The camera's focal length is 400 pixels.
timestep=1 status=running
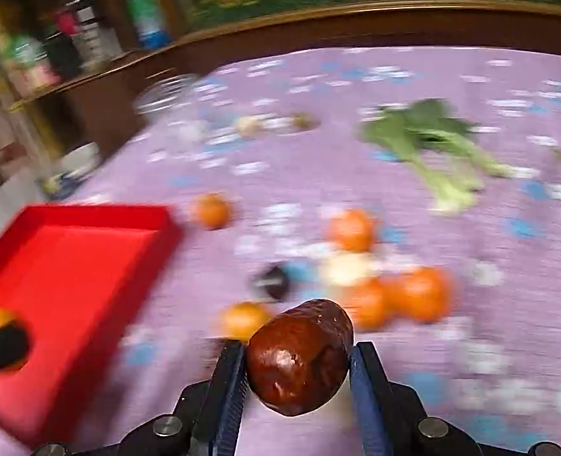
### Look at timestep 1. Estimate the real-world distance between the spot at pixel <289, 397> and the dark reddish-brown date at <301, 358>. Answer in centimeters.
1.2 cm

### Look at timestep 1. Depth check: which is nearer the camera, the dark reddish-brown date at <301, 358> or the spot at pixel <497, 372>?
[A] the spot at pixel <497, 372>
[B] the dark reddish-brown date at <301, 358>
[B]

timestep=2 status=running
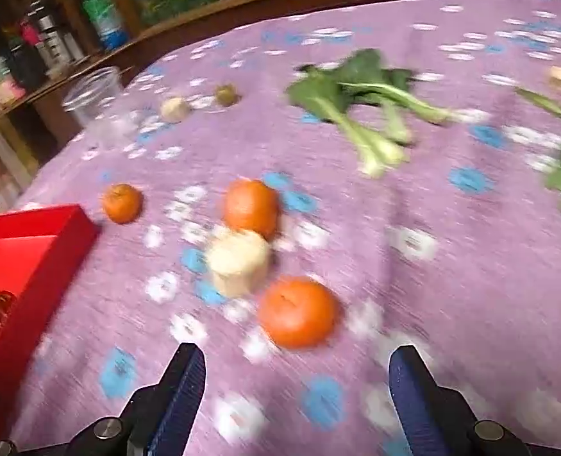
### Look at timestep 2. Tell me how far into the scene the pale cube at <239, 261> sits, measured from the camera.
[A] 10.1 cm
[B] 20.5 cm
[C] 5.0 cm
[B]

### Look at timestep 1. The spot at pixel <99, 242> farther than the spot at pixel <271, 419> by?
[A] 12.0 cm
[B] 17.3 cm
[B]

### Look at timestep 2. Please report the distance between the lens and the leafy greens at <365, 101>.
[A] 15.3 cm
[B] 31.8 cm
[B]

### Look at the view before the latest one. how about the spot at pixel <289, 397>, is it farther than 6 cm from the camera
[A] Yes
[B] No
[A]

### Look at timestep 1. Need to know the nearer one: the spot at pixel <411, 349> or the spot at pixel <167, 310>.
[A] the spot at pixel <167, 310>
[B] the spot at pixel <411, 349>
[B]

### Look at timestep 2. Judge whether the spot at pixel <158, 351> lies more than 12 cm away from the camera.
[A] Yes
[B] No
[A]

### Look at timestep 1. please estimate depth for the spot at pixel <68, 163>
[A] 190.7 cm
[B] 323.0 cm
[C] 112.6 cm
[A]

